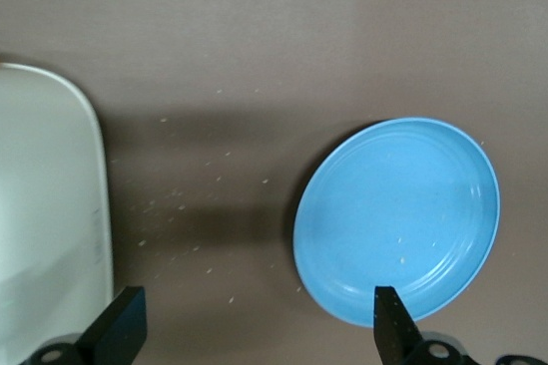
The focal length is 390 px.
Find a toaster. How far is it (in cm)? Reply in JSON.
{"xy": [23, 202], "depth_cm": 16.8}
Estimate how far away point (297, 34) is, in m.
0.31
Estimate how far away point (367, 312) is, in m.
0.36
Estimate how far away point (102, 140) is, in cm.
29.9
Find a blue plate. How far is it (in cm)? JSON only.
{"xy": [397, 214], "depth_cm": 36.3}
